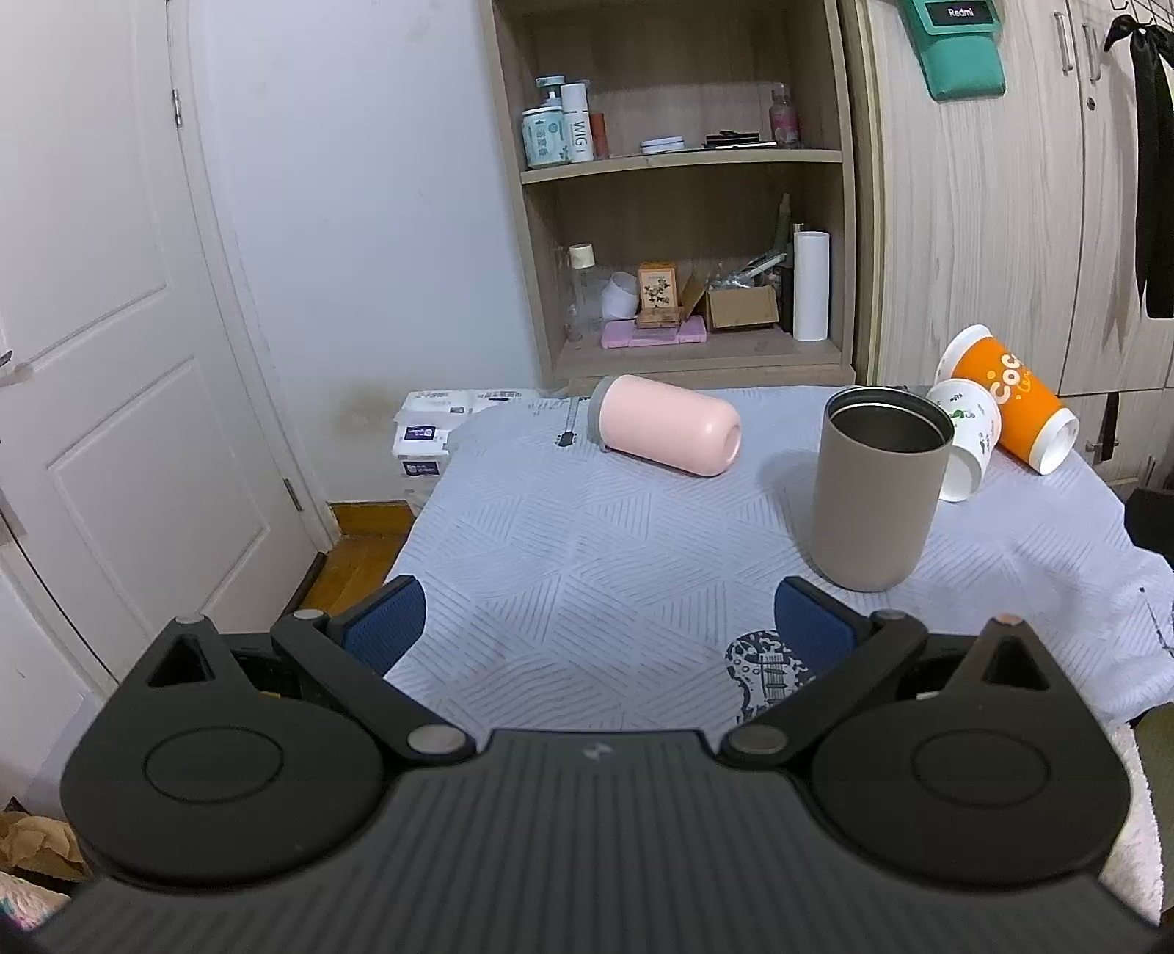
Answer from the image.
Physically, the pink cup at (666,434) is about 123 millimetres in length.
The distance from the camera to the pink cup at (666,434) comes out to 403 millimetres.
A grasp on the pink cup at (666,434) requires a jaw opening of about 61 millimetres.
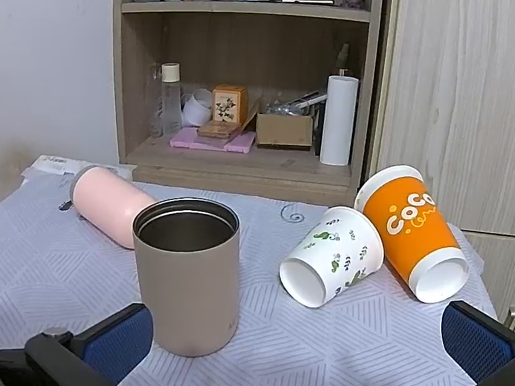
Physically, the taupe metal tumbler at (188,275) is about 120 millimetres in length.
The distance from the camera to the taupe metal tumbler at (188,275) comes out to 282 millimetres.
